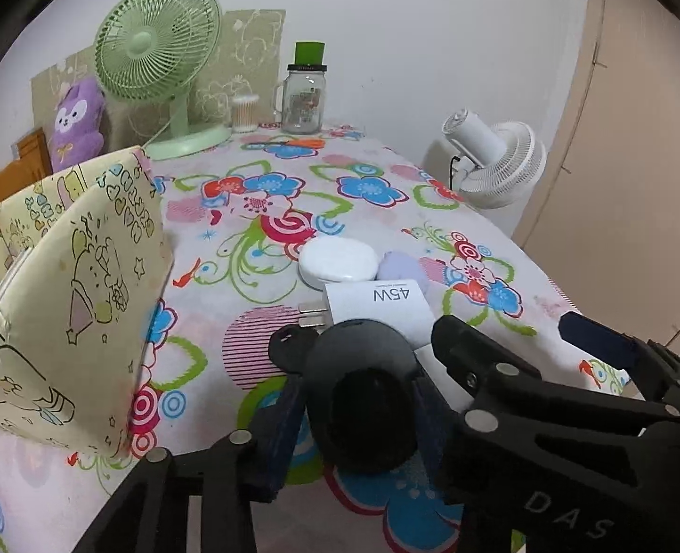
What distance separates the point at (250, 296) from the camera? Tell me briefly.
18.5 centimetres from the camera.
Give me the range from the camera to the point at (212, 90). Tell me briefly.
Depth: 48.5 centimetres.
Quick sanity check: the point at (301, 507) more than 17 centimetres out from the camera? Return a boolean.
false
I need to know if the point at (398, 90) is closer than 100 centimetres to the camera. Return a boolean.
true
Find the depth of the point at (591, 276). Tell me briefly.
It's 78.8 centimetres away.
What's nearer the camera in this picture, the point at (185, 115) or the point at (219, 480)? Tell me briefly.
the point at (219, 480)
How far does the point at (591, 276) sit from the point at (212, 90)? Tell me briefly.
About 131.3 centimetres.
